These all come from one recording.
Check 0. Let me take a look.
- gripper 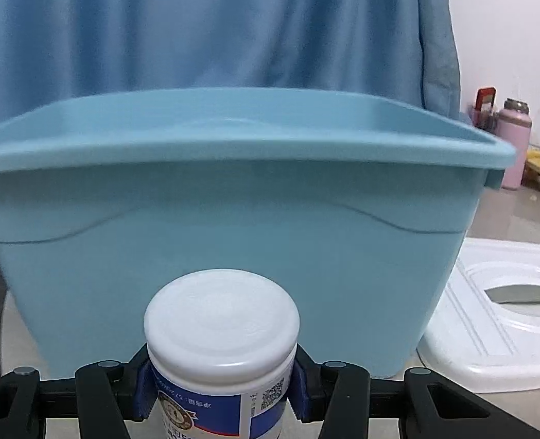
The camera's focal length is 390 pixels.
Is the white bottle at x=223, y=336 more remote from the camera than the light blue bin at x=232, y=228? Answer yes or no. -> no
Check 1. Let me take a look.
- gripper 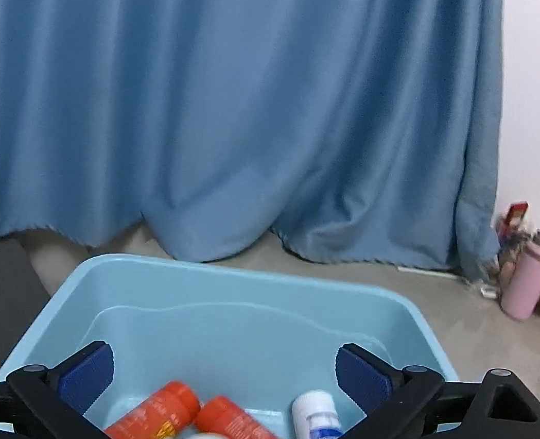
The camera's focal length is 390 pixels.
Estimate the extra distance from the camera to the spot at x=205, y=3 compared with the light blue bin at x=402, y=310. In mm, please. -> by 318 millimeters
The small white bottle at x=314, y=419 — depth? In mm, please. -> I'd say 341 millimeters.
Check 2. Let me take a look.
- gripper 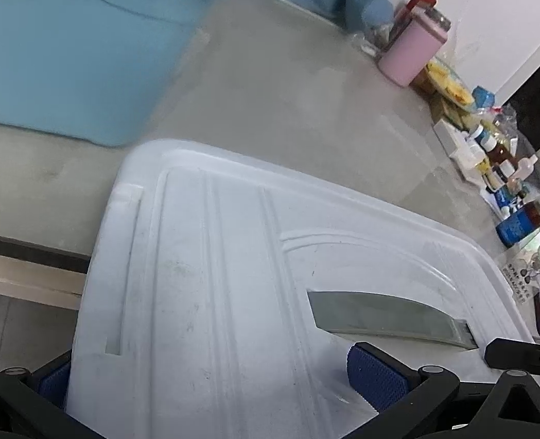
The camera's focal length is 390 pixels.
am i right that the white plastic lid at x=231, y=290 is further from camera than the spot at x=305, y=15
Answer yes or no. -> no
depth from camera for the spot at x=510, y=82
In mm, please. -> Approximately 1095 millimeters.
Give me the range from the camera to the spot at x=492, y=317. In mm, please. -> 243 millimeters or so.
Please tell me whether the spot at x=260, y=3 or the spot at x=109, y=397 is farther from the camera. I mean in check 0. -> The spot at x=260, y=3, I'd say.
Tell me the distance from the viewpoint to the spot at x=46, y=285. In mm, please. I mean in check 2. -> It's roughly 209 millimeters from the lens.
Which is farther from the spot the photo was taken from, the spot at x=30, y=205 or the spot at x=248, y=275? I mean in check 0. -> That would be the spot at x=30, y=205.
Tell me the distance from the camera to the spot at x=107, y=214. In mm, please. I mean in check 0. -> I'd say 159 millimeters.
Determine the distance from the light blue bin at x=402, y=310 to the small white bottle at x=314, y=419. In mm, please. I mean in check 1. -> Approximately 136 millimeters.
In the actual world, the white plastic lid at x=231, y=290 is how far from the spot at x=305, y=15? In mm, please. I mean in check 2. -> Best guess: 787 millimeters.
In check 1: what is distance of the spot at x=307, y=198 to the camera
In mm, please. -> About 798 millimeters.
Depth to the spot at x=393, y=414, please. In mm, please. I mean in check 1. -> 74 millimeters or so.
